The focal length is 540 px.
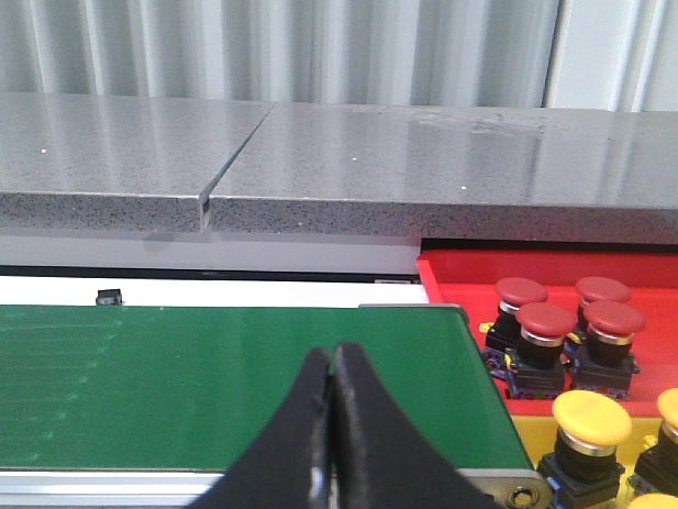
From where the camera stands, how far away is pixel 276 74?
1.037 m

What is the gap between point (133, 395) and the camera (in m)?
0.298

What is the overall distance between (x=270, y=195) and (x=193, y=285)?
125mm

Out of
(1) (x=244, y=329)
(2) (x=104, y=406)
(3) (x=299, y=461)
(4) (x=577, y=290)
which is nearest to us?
(3) (x=299, y=461)

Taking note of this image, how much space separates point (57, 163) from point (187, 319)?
354 millimetres

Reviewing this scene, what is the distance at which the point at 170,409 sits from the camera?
28.9 cm

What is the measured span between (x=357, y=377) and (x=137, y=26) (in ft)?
3.489

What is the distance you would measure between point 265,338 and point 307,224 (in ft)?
0.663

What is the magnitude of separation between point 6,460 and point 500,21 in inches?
40.28

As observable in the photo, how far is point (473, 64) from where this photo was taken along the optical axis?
3.366 feet

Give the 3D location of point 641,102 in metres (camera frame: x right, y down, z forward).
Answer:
(0.580, -0.291, 1.036)

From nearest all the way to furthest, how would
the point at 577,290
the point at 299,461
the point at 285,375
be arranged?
the point at 299,461 → the point at 285,375 → the point at 577,290

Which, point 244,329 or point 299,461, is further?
point 244,329

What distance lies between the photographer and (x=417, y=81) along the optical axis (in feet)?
3.419

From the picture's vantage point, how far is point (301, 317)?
1.228ft

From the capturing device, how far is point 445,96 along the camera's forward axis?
106.2 centimetres

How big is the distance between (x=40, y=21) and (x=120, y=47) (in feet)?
0.458

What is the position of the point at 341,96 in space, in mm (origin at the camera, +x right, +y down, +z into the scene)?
(4, -310, 1048)

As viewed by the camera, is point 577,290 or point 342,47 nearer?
point 577,290

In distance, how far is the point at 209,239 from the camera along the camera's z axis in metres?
0.558

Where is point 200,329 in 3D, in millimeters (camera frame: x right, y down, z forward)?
(-92, 49, 358)

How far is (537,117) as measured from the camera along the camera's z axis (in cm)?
98.3

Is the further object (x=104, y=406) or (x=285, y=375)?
(x=285, y=375)
